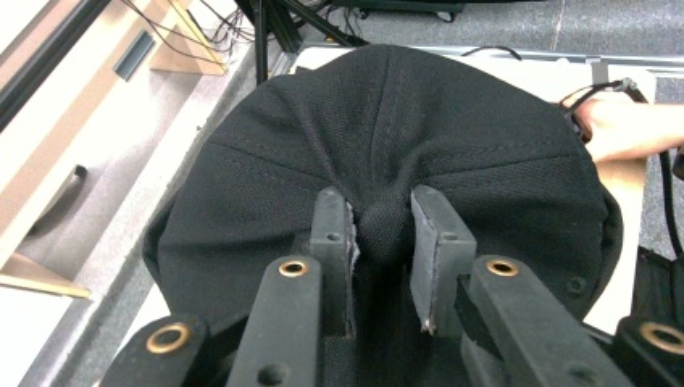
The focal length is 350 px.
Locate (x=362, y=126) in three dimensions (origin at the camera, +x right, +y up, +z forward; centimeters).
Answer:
(0.7, 2.4, 12.8)

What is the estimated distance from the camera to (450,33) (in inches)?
57.43

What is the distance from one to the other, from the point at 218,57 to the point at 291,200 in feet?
6.065

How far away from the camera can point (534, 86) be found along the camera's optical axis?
0.539m

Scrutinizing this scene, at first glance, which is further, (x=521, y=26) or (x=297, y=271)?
(x=521, y=26)

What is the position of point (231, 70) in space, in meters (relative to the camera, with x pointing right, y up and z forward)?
(-0.559, 0.624, 1.761)

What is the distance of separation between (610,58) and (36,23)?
72.44 inches

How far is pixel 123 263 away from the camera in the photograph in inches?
56.11

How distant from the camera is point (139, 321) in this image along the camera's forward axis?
1.280 metres

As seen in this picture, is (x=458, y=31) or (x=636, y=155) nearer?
(x=636, y=155)

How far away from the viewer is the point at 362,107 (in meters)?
0.132

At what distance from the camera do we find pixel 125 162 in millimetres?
1700

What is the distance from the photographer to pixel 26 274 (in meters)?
1.300

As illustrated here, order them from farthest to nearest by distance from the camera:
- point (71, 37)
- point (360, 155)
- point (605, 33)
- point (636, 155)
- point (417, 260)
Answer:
point (605, 33)
point (71, 37)
point (636, 155)
point (360, 155)
point (417, 260)

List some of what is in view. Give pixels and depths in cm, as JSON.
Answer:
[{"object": "cap", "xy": [387, 128], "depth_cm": 12.4}]

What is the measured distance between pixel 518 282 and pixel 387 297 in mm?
51

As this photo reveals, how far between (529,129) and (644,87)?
51.2cm

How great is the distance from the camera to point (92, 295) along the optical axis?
139.7 centimetres
